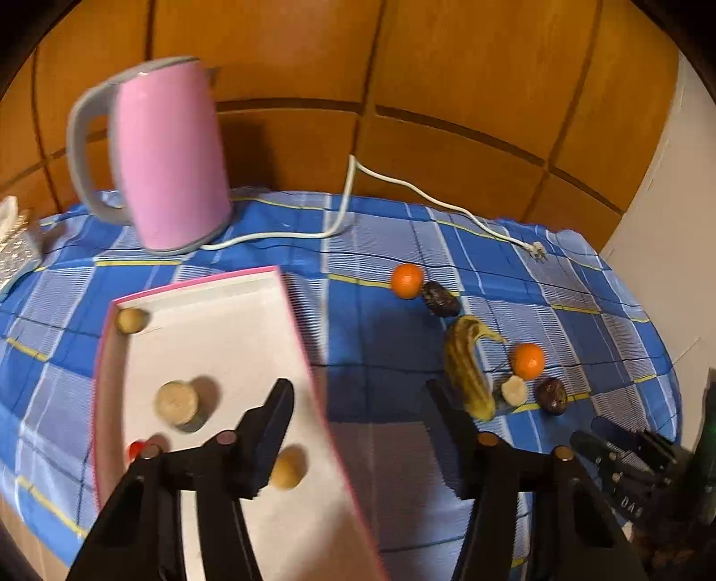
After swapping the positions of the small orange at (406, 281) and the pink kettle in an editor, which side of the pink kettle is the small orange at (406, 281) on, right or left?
left
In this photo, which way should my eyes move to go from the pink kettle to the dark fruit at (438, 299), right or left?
right
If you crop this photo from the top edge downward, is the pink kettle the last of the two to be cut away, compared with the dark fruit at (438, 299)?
no
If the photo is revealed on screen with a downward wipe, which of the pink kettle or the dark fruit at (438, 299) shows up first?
the pink kettle
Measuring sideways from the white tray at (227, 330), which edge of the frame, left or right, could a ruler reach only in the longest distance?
right
